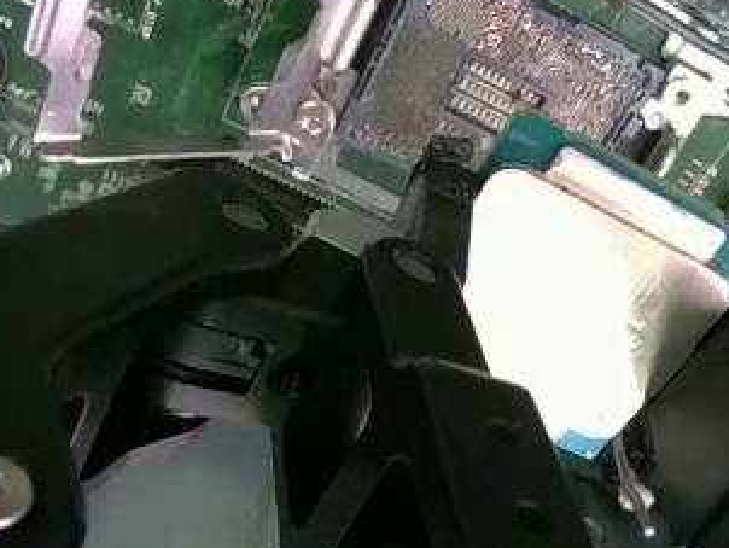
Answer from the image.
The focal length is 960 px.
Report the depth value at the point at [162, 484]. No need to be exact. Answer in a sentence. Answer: It's about 22 cm away.
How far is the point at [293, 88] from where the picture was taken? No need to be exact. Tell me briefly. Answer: Estimated at 22 cm.
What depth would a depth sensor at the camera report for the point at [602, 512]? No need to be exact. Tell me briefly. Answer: Looks like 27 cm.
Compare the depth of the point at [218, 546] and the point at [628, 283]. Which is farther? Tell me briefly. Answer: The point at [218, 546], by depth.
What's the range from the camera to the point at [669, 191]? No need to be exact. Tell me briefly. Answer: 14 cm, roughly.
